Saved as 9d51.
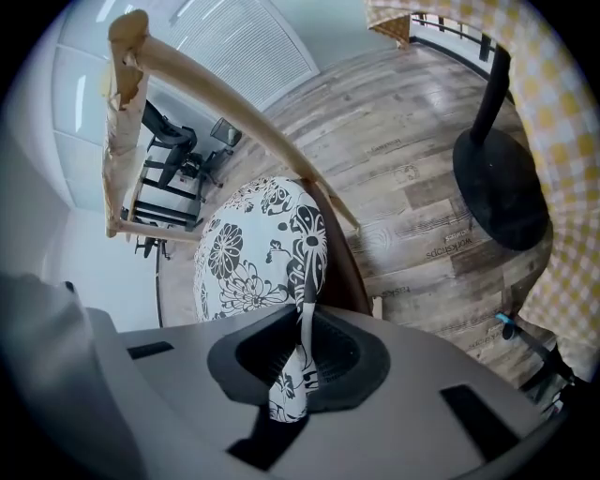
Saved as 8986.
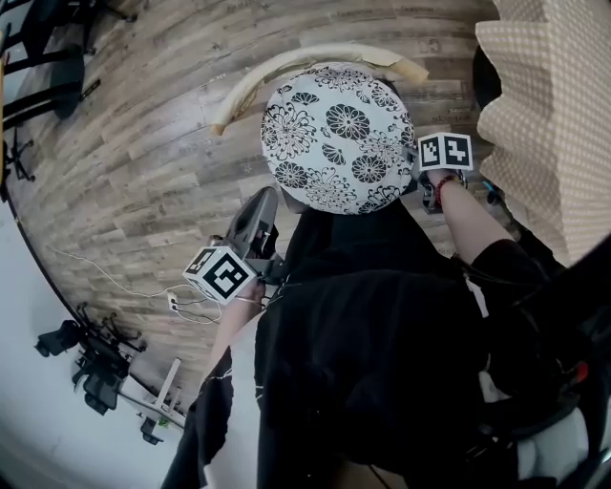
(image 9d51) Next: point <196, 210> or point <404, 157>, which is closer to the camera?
point <404, 157>
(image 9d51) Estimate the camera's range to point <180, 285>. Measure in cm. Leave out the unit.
162.9
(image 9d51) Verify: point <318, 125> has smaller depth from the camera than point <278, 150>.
nope
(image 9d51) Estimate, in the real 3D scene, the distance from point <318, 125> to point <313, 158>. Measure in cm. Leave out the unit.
27.0
